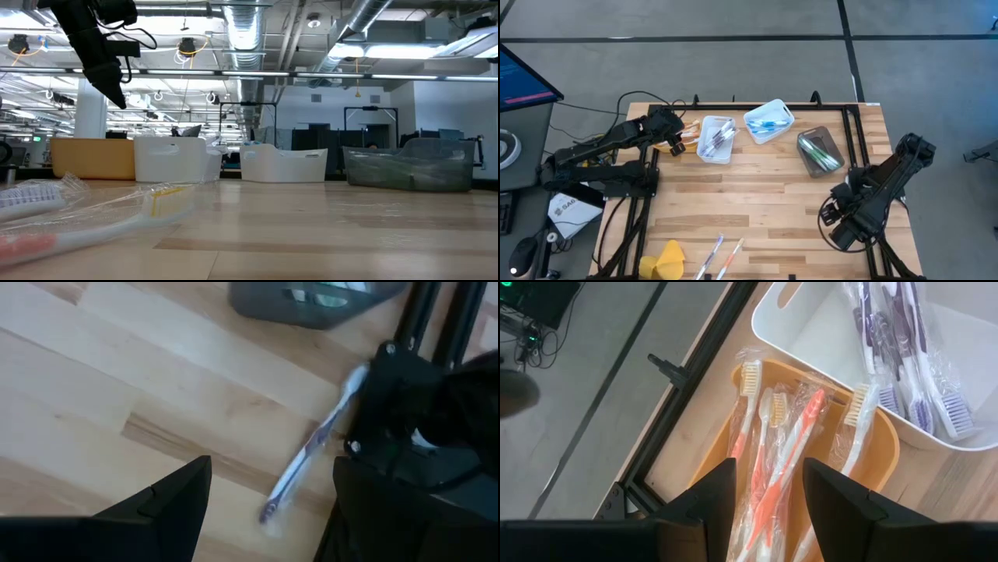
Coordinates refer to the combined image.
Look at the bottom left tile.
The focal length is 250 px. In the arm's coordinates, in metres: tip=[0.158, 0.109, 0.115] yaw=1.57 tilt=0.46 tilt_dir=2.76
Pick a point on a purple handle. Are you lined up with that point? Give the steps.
Purple handle: at (312, 440)
Spot straight below the gripper: (234, 452)
Offset right in the picture: about 0.078 m
Offset up in the picture: about 0.011 m
Picture right, in the arm's axes = (cos(yaw), sin(yaw)) = (cos(1.57), sin(1.57)) = (0.001, 1.000)
Picture up, in the arm's axes = (-sin(yaw), cos(yaw)) = (-1.000, 0.001)
Move = offset right * picture right + offset up * picture up = 0.078 * (0.001, 1.000) + 0.011 * (-1.000, 0.001) = (-0.011, 0.078) m
Target = tip + move = (0.158, 0.109) + (-0.011, 0.078) = (0.147, 0.187) m
Length of the move = sqrt((-0.011)^2 + 0.078^2) = 0.079 m
Lined up (within 0.02 m)? 0.079 >= 0.02, so no
